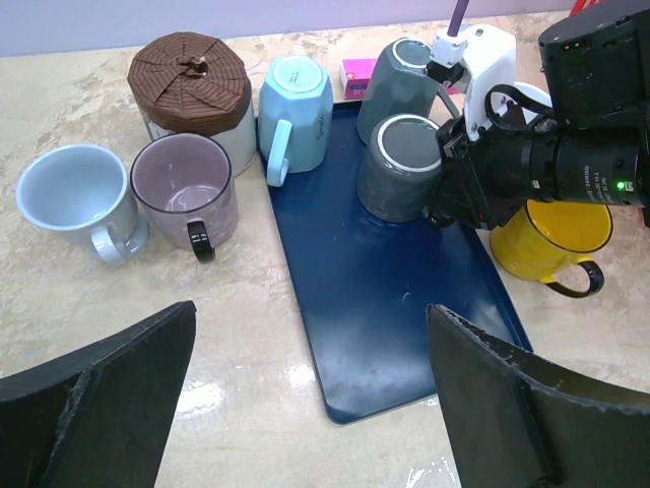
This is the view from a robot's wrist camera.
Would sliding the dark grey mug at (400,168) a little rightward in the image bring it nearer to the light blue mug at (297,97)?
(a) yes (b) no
(b)
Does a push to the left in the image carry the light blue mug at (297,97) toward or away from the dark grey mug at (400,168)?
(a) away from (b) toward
(a)
